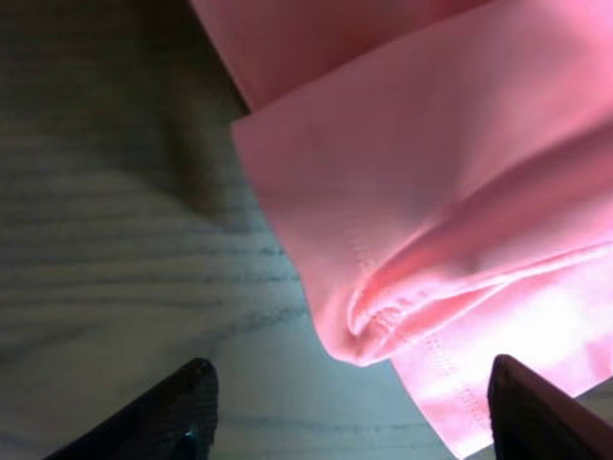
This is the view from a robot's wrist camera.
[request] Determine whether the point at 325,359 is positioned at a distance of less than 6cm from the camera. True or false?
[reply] false
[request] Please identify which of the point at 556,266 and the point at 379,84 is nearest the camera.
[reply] It looks like the point at 379,84 is nearer.
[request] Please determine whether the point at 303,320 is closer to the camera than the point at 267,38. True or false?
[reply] false
